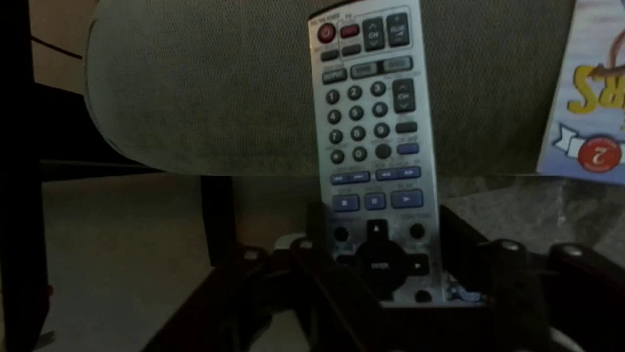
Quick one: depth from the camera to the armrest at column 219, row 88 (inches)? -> 12.8 in.
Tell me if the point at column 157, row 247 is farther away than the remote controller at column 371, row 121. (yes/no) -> Yes.
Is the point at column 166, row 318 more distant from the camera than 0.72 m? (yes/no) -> Yes.
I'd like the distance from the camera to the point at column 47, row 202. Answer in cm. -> 123.1 cm.
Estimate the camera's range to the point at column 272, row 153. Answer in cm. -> 35.1 cm.
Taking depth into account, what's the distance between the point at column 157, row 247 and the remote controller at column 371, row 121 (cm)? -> 111.9 cm.
